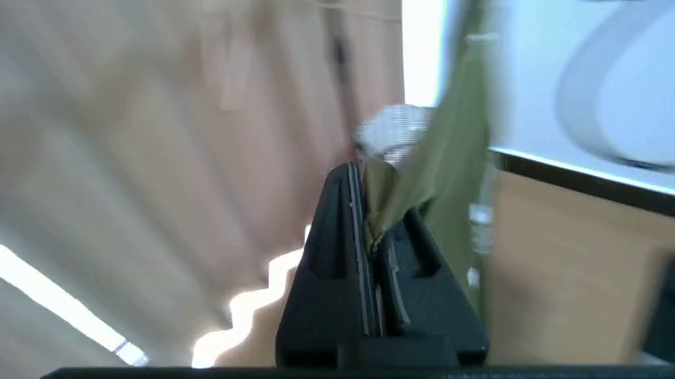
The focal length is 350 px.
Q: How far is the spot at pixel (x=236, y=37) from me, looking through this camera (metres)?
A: About 0.760 metres.
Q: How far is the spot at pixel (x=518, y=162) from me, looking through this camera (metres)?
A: About 1.406 metres.
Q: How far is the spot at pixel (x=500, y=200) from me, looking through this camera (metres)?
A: About 1.301 metres.
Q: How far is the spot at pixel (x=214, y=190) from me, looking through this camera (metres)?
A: About 0.829 metres.
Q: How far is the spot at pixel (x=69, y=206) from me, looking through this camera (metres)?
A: About 0.611 metres.
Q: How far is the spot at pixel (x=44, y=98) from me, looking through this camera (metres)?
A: About 0.534 metres.
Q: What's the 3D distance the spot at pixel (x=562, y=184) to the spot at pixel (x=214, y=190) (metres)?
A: About 1.274 metres.
